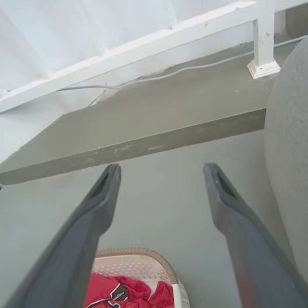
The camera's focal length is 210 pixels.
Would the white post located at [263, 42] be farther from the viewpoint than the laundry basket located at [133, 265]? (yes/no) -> Yes.
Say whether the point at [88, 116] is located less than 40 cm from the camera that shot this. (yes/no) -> No.
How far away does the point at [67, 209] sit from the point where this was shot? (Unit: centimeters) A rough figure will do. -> 63 cm.
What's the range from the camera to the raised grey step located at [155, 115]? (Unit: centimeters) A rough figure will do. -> 62 cm.
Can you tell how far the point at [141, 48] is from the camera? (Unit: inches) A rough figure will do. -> 21 in.
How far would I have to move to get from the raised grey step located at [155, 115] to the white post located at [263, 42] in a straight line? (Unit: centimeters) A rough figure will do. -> 33 cm.
